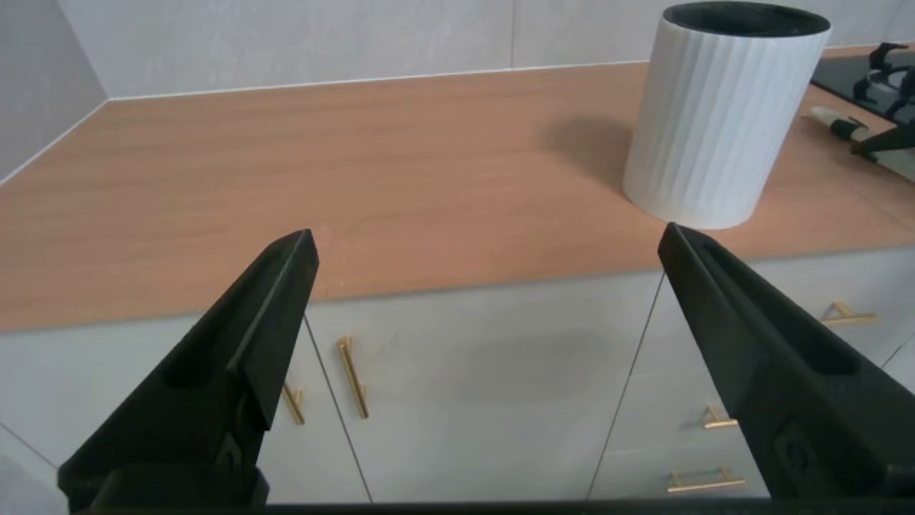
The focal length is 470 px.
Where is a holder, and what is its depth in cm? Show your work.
Pixel: (729, 115)
Endpoints: (644, 93), (788, 129)
Apparent span = √((788 - 644)² + (129 - 93)²) = 148 px
Real span ≈ 12.9 cm
Depth = focal length · real span / apparent span = 470 · 12.9 / 148 = 41.0 cm
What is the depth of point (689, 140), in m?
0.427
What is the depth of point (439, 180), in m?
0.584
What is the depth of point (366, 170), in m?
0.610
